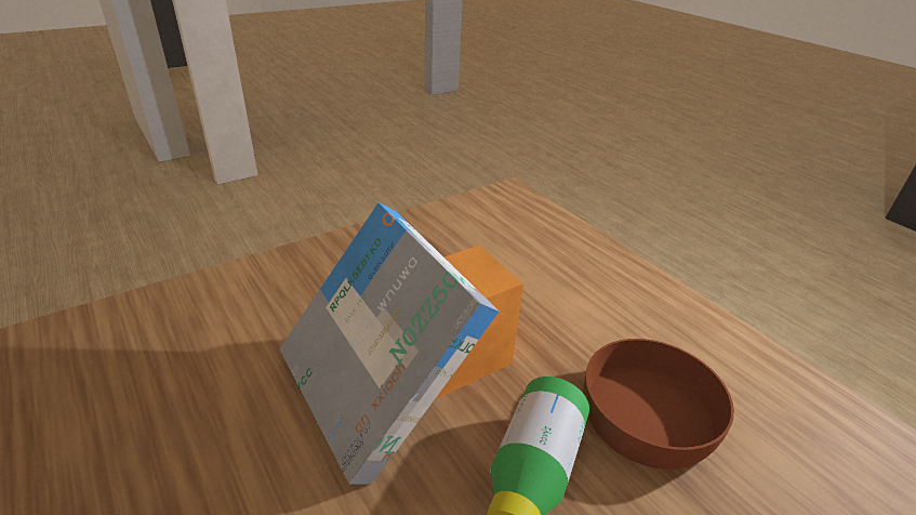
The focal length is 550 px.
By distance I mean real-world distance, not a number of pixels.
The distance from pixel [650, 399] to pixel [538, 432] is 0.130 m.
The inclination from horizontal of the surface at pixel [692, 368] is 86°.
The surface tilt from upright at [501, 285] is 89°.
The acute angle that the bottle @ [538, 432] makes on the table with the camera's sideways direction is 66°.
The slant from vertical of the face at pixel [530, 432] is 74°.
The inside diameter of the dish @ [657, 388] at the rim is 0.101 m.
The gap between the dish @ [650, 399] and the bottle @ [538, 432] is 0.006 m.
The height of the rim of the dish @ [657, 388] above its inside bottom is 0.026 m.
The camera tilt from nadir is 55°.
